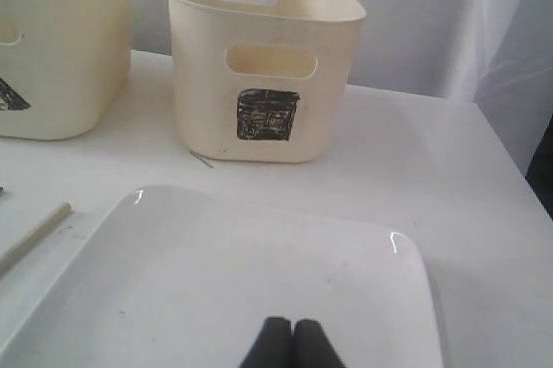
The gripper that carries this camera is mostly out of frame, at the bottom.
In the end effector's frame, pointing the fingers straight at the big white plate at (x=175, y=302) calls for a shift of 0.076 m left and 0.096 m down.
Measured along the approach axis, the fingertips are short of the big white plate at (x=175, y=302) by 0.192 m.
